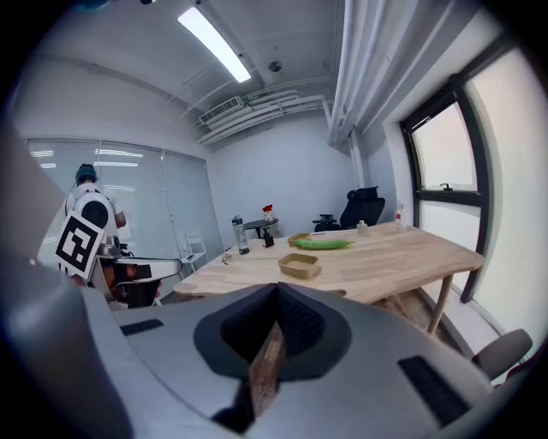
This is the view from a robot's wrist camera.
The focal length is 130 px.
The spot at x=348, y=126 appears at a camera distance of 4.8ft.
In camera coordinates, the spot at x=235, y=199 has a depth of 9.1ft.
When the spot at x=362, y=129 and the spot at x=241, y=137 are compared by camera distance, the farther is the spot at x=241, y=137.
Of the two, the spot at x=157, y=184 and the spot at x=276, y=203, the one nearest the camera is the spot at x=157, y=184.
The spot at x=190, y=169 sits 7.4ft from the camera.
